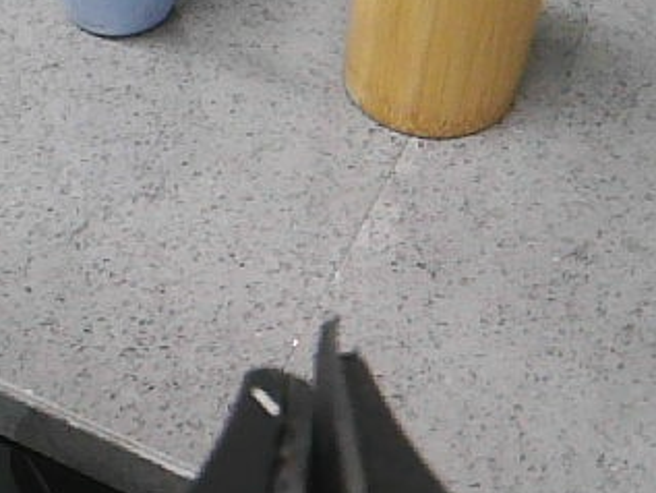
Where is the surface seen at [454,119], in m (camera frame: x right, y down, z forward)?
(0.054, -0.055, 0.438)

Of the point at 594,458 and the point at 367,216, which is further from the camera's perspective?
the point at 367,216

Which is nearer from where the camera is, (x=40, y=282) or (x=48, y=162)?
(x=40, y=282)

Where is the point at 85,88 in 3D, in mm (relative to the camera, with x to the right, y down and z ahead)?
(-110, -72, 457)

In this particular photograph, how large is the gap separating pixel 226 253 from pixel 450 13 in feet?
0.422

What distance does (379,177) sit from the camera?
1.416 ft

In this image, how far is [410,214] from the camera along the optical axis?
0.419 metres

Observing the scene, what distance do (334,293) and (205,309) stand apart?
0.162ft

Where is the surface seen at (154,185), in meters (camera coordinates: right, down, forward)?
(-0.073, -0.025, 0.423)

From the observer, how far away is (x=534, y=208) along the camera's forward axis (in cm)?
42.6

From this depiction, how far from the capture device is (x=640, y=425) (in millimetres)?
366

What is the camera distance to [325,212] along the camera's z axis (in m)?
0.418

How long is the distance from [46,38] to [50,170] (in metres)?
0.087

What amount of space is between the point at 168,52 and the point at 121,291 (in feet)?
0.455

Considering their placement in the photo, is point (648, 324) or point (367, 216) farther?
point (367, 216)

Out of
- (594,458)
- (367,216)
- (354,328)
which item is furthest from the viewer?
(367,216)

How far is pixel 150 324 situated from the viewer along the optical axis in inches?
14.95

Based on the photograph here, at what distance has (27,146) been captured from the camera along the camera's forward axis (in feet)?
1.417

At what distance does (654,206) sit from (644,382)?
0.087 meters

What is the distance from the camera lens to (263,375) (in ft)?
0.370

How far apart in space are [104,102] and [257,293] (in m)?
0.126

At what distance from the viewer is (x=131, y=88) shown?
1.504 ft

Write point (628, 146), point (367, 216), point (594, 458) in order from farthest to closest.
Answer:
point (628, 146) > point (367, 216) > point (594, 458)
